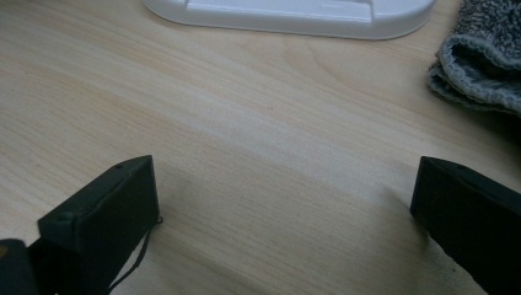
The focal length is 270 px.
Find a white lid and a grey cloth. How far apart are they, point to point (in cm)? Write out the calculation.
White lid: pixel (349, 19), depth ≈ 13.0 cm
Grey cloth: pixel (474, 71), depth ≈ 10.2 cm
Offset across the image ≈ 5.2 cm
Depth offset = 13.0 − 10.2 = 2.8 cm
Straight-line distance = √(offset across the image² + depth offset²) = √(5.2² + 2.8²) = 5.9 cm
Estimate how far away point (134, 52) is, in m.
0.134
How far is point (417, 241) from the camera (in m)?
0.092
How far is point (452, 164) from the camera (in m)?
0.078
